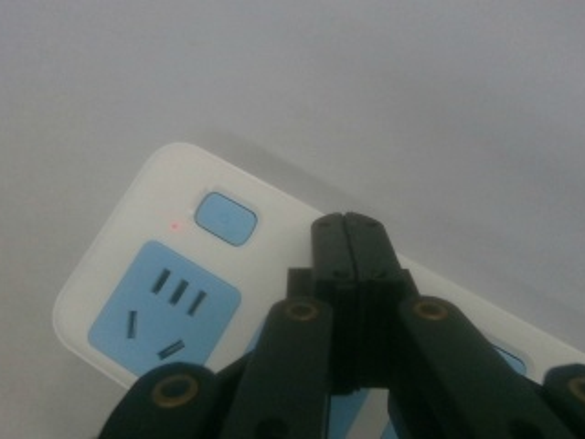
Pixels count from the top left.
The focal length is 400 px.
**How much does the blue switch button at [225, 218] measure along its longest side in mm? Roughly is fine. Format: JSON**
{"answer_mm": 19}

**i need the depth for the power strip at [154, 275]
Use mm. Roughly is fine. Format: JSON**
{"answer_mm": 115}

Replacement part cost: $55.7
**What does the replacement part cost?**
$55.7

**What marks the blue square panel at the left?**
It has five dark slots, three parallel ones in a row and two angled ones below them.

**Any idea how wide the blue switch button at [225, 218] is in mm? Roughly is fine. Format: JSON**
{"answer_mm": 11}

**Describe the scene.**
A white power strip with blue socket panels lies diagonally on a plain, light grey surface. A black gripper with its fingers closed reaches in from the bottom and hides part of the strip. A small red light glows near a blue button.

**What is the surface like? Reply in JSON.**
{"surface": "plain, smooth-looking", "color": "light grey or white"}

